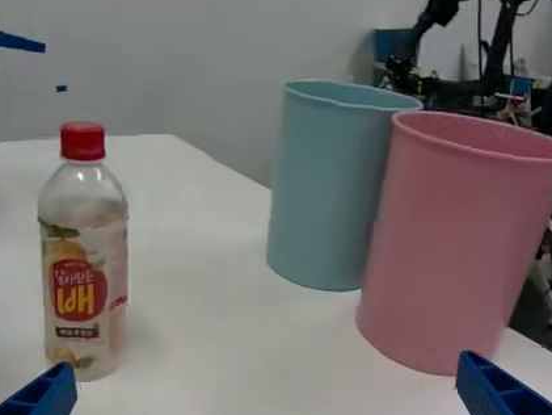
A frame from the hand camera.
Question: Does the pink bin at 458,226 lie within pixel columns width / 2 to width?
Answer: yes

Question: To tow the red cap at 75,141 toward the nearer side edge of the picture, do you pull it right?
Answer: no

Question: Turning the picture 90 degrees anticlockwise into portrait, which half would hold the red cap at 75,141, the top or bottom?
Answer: bottom

